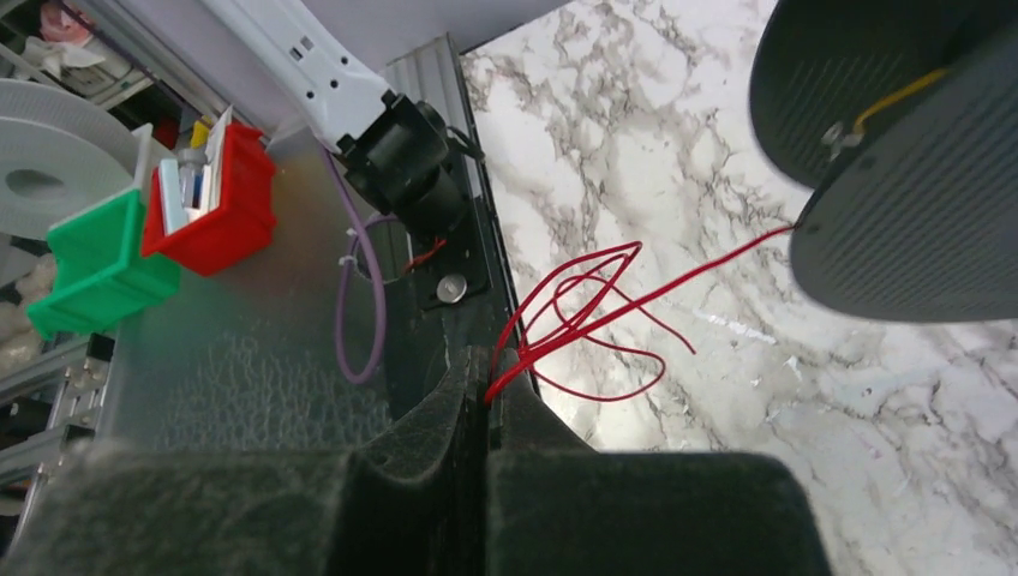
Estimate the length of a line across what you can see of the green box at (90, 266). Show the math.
True size ≈ 13.8 cm
Edge pixels: (67, 221), (118, 319)
Size in the image = √((118 - 67)² + (319 - 221)²) = 110 px
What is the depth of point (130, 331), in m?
0.64
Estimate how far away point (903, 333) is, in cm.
33.3
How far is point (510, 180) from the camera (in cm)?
51.9
